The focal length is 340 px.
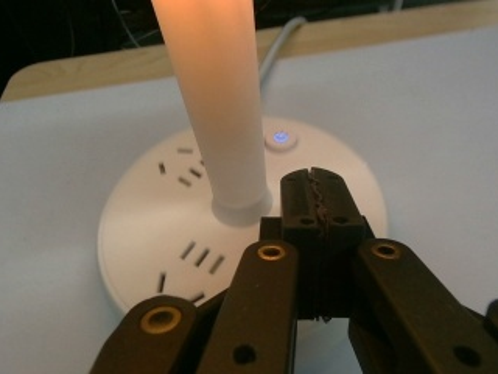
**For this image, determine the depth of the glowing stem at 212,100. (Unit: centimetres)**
9.1 centimetres

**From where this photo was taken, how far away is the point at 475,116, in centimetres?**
20.2 centimetres

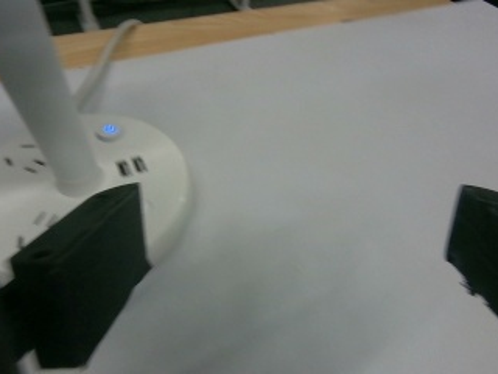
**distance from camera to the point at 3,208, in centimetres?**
17.6 centimetres

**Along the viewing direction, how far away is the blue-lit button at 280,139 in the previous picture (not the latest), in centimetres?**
15.9 centimetres

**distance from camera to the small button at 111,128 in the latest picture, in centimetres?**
21.4 centimetres

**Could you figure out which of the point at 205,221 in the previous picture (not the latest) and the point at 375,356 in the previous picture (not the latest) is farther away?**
the point at 205,221 in the previous picture (not the latest)

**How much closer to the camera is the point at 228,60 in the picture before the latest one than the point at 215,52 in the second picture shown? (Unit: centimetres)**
25.4 centimetres

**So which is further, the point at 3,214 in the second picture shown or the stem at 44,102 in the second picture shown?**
the point at 3,214 in the second picture shown

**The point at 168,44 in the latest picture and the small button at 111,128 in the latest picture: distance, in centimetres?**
19.6 centimetres

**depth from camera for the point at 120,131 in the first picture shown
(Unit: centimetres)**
22.5 centimetres

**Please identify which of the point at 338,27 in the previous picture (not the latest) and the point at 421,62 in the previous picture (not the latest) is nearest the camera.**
the point at 421,62 in the previous picture (not the latest)

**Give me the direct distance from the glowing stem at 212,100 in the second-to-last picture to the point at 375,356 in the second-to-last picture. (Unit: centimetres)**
7.2 centimetres

